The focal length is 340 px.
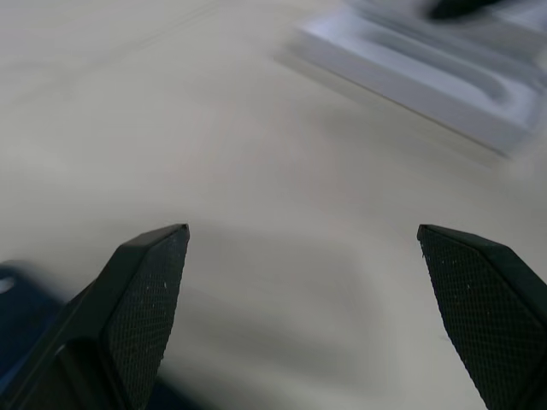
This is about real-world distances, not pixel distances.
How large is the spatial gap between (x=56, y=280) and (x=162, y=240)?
3.04 inches

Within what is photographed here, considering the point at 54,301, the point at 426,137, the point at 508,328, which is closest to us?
the point at 508,328

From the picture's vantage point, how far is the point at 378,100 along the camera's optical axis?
0.24 m

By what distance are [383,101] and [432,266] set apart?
0.581 ft

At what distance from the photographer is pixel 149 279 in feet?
0.24

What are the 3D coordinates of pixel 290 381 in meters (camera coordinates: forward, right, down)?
(0.093, 0.005, 0.049)

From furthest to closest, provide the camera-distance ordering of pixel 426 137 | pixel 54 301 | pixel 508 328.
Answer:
pixel 426 137 → pixel 54 301 → pixel 508 328

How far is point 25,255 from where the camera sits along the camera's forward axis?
135 mm

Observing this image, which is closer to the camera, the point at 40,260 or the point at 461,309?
the point at 461,309

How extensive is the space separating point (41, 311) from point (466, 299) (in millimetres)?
138

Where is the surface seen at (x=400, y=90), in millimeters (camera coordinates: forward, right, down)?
(248, 94, -86)

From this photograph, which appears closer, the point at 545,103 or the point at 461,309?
the point at 461,309

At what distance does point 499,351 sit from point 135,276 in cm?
7.4

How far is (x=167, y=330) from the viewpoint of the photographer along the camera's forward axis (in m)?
0.08

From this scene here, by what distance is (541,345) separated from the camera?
2.26 inches

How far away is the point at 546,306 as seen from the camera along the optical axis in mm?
60

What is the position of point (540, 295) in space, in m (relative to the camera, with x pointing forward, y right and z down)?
(0.062, 0.050, 0.017)

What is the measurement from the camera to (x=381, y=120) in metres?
0.23

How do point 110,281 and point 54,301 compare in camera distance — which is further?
point 54,301

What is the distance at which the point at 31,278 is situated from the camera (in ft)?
0.42

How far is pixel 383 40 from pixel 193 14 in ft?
0.54

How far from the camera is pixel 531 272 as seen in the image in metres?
0.07
